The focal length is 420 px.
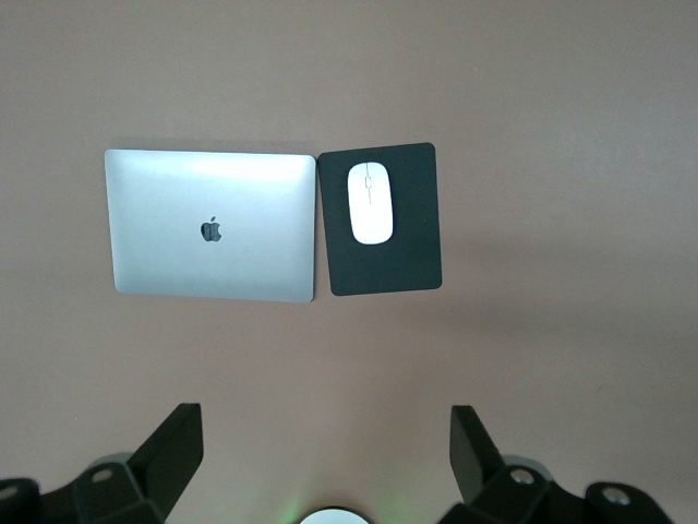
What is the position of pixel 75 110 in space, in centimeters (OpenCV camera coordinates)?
(-39.3, -22.1, 59.5)

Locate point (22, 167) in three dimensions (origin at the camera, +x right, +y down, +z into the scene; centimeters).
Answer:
(-48.4, -14.5, 61.4)

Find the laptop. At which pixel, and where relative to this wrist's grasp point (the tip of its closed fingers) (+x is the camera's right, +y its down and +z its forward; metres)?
[208, 225], offset (-0.197, -0.122, 0.447)

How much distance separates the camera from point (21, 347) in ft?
2.200

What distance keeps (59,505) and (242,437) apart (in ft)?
2.081

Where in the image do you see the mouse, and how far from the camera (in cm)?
(371,204), 59.7 cm

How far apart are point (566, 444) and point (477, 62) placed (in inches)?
23.21

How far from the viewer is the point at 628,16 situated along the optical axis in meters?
0.542

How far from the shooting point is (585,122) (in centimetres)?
56.9

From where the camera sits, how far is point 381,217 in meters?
0.600

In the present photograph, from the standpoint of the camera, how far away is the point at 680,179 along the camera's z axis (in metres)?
0.578

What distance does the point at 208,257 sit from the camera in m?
0.622

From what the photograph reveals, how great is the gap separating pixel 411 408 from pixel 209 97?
548 millimetres

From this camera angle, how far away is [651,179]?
580 mm

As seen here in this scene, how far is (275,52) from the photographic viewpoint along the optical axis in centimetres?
56.9

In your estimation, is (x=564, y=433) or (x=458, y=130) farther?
(x=564, y=433)

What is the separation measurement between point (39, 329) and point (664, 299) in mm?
954

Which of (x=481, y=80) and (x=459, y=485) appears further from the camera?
(x=481, y=80)

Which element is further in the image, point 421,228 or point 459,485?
point 421,228
